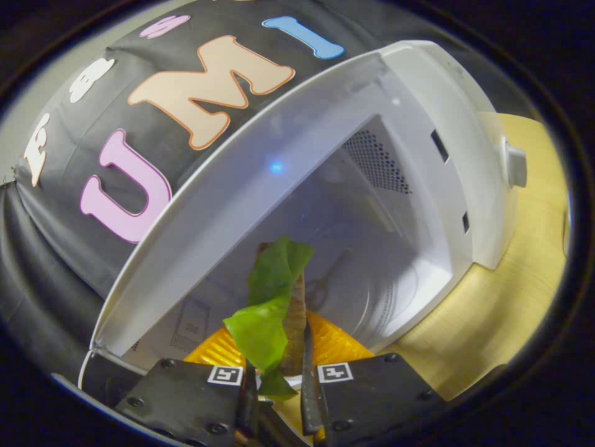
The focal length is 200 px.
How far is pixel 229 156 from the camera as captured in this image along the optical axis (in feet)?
0.24

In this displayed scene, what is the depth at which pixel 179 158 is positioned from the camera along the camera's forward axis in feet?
1.35

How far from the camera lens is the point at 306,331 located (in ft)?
0.32

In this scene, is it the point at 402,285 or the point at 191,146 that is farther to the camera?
the point at 191,146

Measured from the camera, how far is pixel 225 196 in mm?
80

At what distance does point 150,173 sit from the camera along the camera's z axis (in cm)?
39.9

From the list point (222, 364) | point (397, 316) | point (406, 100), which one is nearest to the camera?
point (222, 364)

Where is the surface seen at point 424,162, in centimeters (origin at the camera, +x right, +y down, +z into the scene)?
(8.7, -4.6, 10.8)

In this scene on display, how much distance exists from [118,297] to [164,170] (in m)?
0.46

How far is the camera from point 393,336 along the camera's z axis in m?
0.16

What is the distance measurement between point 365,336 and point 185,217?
0.686 feet

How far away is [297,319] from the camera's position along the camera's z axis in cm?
10.4

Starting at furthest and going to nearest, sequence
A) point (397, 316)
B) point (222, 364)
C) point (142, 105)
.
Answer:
point (142, 105) > point (397, 316) > point (222, 364)

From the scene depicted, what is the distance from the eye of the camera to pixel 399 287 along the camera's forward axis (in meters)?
0.19

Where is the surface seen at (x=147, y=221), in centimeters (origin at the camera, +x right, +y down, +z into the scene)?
(-41.5, -1.0, 44.1)

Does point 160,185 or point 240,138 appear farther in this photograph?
point 160,185

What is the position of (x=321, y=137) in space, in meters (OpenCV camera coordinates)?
(0.012, -0.045, 0.085)

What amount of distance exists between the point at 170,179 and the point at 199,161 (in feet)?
0.31

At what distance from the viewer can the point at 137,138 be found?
0.35 metres

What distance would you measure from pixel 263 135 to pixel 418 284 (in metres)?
0.21

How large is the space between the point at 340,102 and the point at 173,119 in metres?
0.49

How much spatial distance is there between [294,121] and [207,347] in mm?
129

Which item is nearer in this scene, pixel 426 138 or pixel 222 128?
pixel 426 138
